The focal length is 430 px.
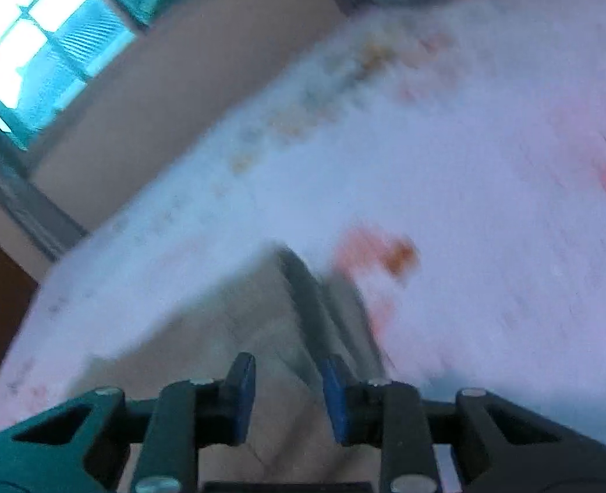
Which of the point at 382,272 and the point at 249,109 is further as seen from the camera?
the point at 249,109

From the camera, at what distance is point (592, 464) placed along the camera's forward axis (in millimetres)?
54

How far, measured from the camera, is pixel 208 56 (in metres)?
1.605

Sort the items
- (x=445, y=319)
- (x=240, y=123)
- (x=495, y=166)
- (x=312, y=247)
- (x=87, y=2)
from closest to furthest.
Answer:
(x=445, y=319) < (x=495, y=166) < (x=312, y=247) < (x=240, y=123) < (x=87, y=2)

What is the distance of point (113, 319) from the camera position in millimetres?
606

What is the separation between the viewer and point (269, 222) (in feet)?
1.554

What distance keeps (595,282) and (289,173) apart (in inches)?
16.30

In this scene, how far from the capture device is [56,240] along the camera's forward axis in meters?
1.693

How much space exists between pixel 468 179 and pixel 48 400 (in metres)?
0.656

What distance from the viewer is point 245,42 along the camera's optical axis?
1603mm

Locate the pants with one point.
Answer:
(229,320)

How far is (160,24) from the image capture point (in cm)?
153.2

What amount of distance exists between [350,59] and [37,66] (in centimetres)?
160.3

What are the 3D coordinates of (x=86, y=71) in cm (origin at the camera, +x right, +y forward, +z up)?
(-96.3, 165.4, 79.3)

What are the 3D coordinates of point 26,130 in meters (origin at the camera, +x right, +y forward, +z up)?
(-1.312, 1.707, 0.567)

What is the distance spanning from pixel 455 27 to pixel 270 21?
3.975 feet

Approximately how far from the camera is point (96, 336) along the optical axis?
1.992 ft

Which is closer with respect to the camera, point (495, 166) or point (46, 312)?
point (495, 166)
